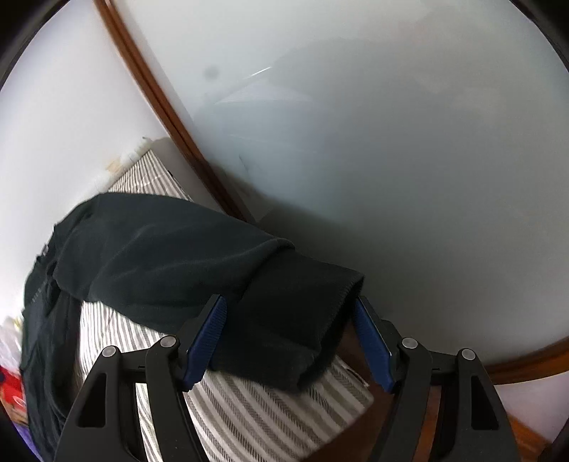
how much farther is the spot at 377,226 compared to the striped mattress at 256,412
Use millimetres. 90 mm
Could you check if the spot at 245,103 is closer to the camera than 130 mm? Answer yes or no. No
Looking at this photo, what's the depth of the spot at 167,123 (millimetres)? 441 mm
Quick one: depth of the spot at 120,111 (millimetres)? 373 mm
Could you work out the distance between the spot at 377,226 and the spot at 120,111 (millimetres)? 648 mm
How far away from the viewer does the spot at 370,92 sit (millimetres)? 121 mm
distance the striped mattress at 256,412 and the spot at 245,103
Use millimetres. 321 mm
